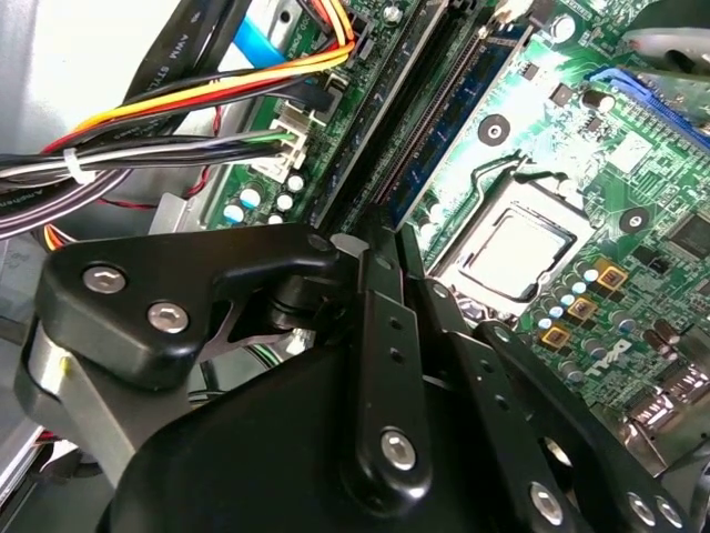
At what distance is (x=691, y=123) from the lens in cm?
15.1

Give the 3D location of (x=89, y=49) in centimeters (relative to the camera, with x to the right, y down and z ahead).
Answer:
(-10.1, -8.2, 16.6)

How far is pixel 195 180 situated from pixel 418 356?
135mm

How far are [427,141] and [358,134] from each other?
0.028 meters

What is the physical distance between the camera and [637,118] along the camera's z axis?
16.2 centimetres

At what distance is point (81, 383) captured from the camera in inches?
2.68

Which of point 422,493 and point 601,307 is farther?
point 601,307

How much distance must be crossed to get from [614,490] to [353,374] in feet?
0.172

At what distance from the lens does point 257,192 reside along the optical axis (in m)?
0.168

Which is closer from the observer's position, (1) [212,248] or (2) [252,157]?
(1) [212,248]

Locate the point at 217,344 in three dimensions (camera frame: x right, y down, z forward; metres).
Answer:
(-0.031, 0.018, 0.099)

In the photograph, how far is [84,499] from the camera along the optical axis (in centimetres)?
20.2

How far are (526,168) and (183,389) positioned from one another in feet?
0.488

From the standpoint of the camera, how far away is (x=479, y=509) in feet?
0.222

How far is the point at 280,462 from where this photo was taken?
0.203ft

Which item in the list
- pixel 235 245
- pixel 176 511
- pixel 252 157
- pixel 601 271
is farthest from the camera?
pixel 601 271

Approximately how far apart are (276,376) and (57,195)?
89 millimetres

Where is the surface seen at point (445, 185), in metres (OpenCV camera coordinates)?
(0.036, -0.031, 0.174)

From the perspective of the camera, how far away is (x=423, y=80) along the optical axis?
0.152 m

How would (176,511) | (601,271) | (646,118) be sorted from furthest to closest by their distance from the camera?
(601,271) > (646,118) > (176,511)

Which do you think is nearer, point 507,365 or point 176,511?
point 176,511

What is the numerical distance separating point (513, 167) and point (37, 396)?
0.162 metres

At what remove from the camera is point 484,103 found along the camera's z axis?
0.521 feet
